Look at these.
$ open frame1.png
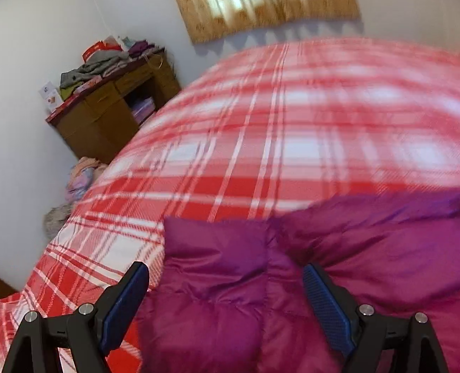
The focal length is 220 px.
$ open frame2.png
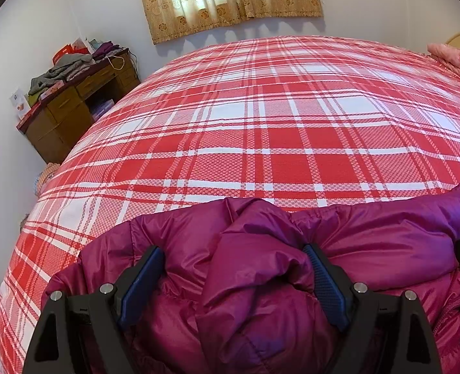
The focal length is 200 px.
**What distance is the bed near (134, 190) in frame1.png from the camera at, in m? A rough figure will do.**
Looks like 0.29m.

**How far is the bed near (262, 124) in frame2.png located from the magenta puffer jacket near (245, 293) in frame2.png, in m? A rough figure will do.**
About 0.17m apart.

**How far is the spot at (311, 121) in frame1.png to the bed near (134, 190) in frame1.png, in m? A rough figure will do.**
Around 0.27m, point to point.

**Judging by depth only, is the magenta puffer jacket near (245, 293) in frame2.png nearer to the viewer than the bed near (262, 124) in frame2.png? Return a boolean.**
True

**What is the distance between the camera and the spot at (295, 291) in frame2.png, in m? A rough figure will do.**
Depth: 0.09m.

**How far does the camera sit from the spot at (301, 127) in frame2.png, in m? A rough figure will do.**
About 0.19m from the camera.

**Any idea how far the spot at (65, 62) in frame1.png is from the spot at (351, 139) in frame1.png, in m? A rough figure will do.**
2.25m or so.

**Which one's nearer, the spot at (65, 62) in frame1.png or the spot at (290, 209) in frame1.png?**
The closer one is the spot at (290, 209) in frame1.png.

